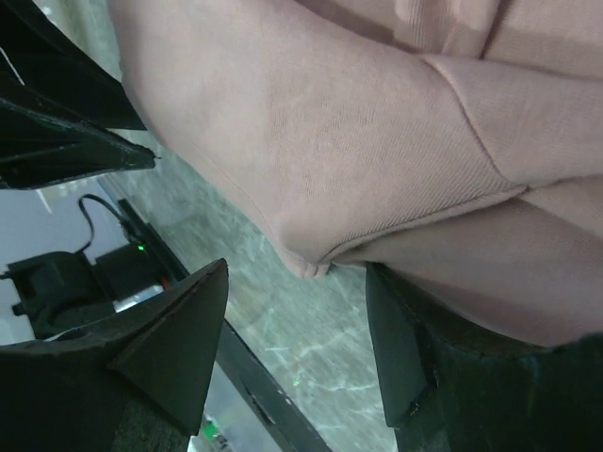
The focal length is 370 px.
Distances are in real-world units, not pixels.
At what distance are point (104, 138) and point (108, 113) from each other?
38 millimetres

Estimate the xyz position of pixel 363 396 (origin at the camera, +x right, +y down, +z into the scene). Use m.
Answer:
(0.031, 0.097, 0.207)

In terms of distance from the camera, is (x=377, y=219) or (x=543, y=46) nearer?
(x=543, y=46)

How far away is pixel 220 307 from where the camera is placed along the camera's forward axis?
138 mm

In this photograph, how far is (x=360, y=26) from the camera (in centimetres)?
10.7

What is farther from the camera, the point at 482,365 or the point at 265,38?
the point at 265,38

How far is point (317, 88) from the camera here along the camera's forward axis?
10.8 cm

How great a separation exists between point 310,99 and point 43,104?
15.2 centimetres

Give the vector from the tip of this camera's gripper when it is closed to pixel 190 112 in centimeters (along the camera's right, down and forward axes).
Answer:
(-5.0, -7.1, 2.5)

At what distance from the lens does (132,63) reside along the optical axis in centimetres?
19.5

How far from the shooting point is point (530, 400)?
0.044 metres

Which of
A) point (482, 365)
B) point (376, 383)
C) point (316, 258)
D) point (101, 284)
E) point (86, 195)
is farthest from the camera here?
point (86, 195)

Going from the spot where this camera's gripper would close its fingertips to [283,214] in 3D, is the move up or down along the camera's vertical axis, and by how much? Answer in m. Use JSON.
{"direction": "up", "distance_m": 0.022}

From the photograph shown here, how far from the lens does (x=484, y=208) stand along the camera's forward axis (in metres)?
0.100

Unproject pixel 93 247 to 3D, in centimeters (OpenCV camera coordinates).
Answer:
(-28.3, 3.0, 48.3)

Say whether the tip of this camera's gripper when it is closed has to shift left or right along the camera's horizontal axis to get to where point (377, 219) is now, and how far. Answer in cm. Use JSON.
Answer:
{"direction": "right", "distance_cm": 2.6}

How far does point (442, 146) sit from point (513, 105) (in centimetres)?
1.7

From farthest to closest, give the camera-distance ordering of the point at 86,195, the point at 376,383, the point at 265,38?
the point at 86,195, the point at 376,383, the point at 265,38

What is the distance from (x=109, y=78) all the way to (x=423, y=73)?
0.204 metres

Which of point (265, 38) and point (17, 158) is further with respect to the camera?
point (17, 158)

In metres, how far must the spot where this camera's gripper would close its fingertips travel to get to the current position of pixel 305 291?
0.062

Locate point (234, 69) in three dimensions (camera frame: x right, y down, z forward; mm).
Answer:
(-28, -57, 136)

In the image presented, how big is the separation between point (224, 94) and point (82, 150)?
11.4 centimetres

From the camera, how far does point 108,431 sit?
0.220 ft

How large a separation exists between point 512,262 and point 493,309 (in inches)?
0.75

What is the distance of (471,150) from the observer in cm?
8.0

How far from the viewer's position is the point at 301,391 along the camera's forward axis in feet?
0.926
